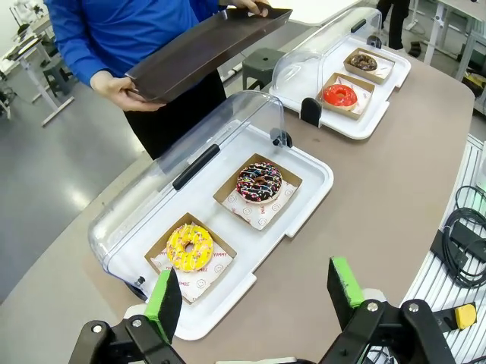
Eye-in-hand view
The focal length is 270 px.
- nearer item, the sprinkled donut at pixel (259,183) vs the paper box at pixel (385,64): The sprinkled donut
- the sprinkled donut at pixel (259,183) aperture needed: 3.6 in
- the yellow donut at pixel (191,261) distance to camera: 19.5 in
